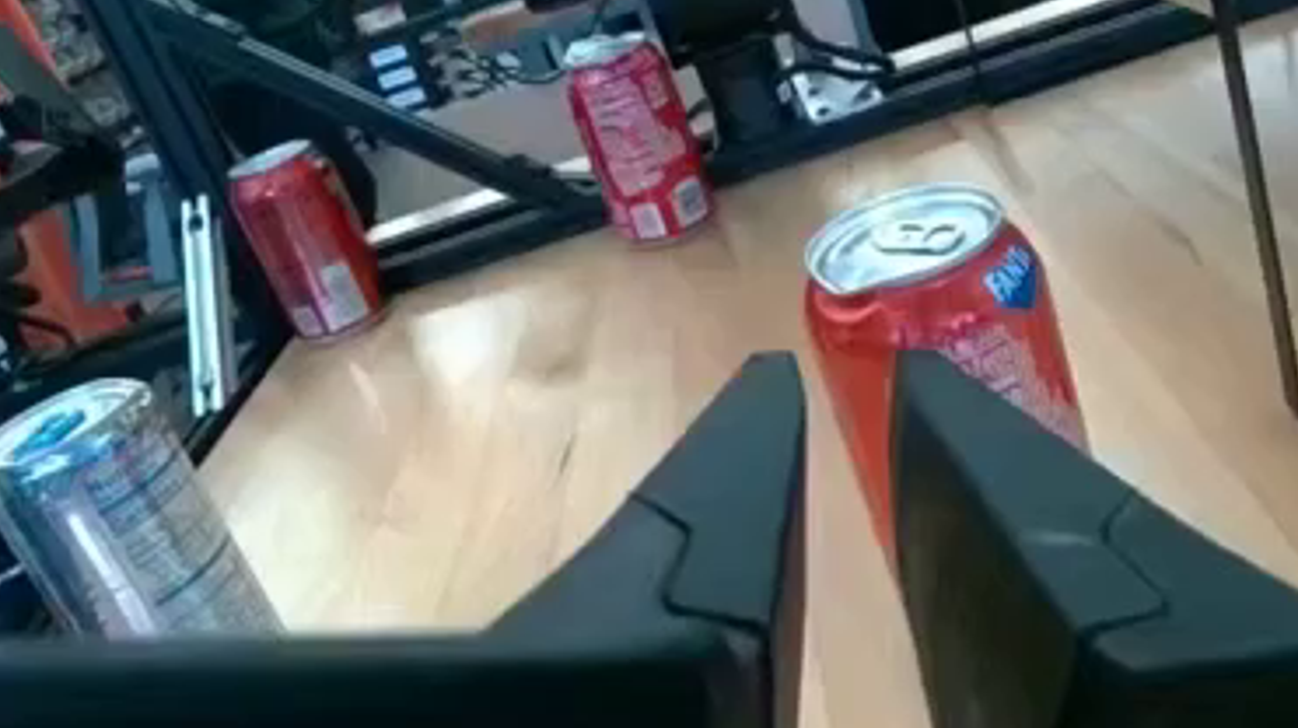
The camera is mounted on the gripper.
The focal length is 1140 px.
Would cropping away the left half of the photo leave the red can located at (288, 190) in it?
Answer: no
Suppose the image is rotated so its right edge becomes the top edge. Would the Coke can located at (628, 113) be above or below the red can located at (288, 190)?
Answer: above
